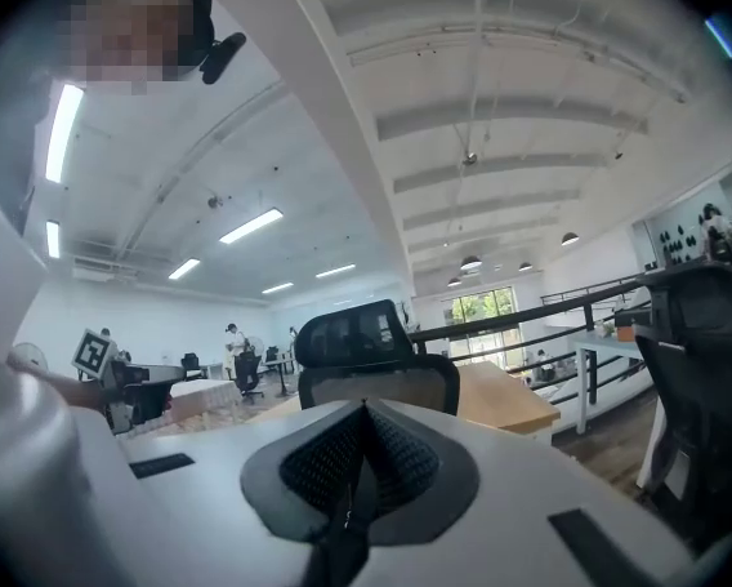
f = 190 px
Operator: Give the depth of pixel 380,195 relative to the camera. Answer in m.
Robot: The camera is 1.57 m from pixel 380,195.
Operator: How far back from the lens is pixel 447,174, in m?
Robot: Looks like 3.49 m.
Operator: How far back from the lens is pixel 396,198, in m?
Robot: Around 4.12 m.
Operator: Looking at this photo, what's the depth of pixel 541,267, in m?
Robot: Close to 6.13 m.
Operator: So how far away from us is pixel 210,391 in this picture, in m?
Robot: 1.50 m.
Operator: Pixel 205,348 and pixel 482,172: which is further from the camera?
Robot: Pixel 205,348 is further away.
Operator: What's the 3D distance pixel 447,174 to pixel 541,267, in m?
Robot: Around 5.99 m, point to point.
